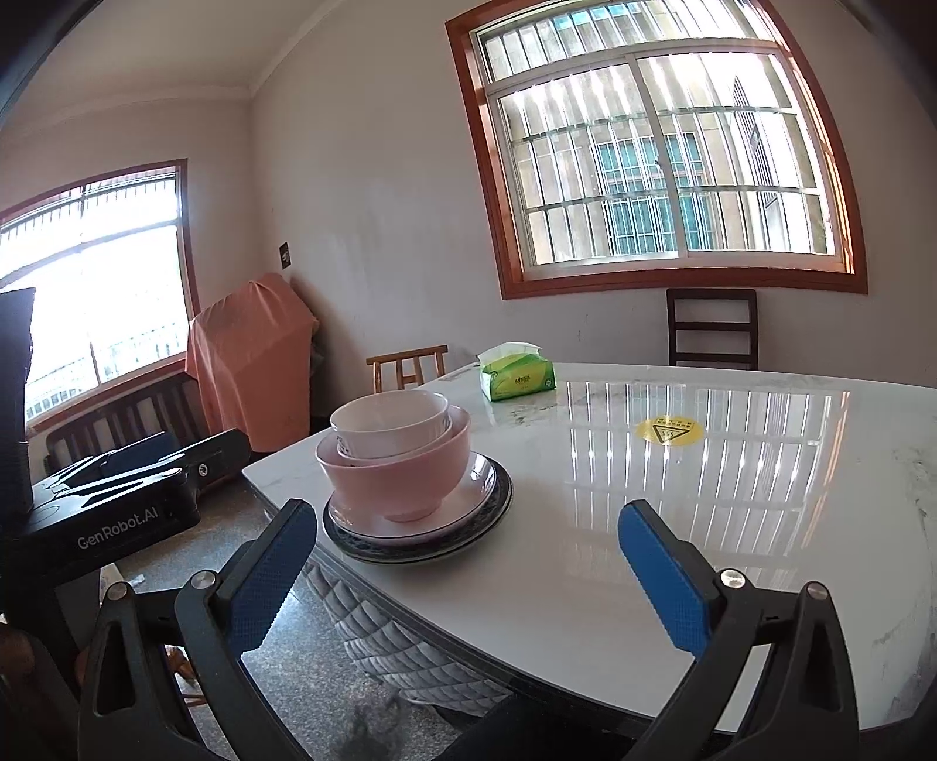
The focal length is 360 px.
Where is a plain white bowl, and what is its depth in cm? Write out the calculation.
Position in the image: (392, 434)
Edges: (337, 434), (447, 413)
Span in the image = sqrt((447 - 337)**2 + (434 - 413)**2) = 112 px
Actual span ~ 9.7 cm
Distance from the camera = focal length * actual span / span in the image = 360 * 9.7 / 112 = 31.2 cm
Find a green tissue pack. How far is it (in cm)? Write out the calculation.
Position in the image: (512, 368)
Edges: (481, 376), (551, 361)
Span in the image = sqrt((551 - 481)**2 + (376 - 361)**2) = 72 px
Actual span ~ 13.7 cm
Distance from the camera = focal length * actual span / span in the image = 360 * 13.7 / 72 = 68.5 cm
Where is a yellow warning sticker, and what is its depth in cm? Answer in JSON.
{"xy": [668, 429], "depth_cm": 44.2}
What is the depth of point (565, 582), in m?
0.246
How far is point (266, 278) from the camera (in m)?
2.251
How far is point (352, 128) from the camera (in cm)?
164.8
